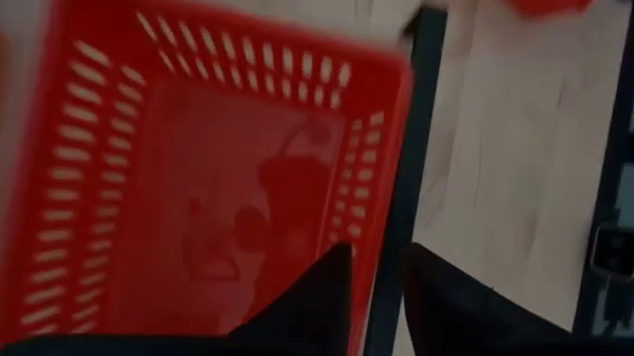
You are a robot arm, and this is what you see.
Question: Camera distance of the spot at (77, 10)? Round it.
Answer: about 14 centimeters

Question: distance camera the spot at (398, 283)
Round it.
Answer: about 15 centimeters

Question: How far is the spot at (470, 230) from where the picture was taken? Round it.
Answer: about 34 centimeters

